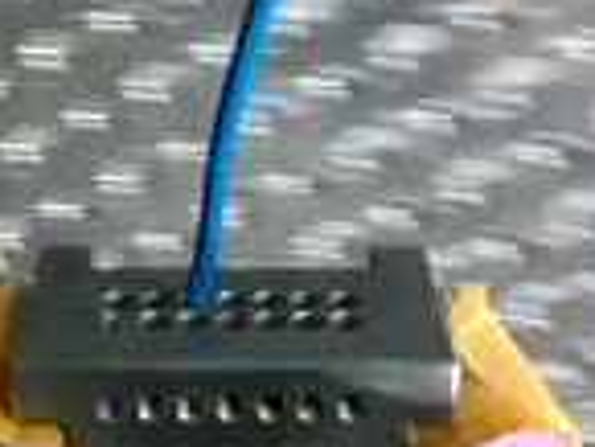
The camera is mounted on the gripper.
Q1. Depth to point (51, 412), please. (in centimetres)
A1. 11.8 centimetres

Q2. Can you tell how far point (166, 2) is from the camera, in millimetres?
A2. 214 millimetres

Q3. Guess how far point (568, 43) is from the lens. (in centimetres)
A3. 20.8 centimetres

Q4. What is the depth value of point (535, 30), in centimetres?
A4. 20.8 centimetres

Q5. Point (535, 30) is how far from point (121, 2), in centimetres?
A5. 7.1 centimetres

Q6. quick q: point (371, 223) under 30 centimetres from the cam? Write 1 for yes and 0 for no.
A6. 1

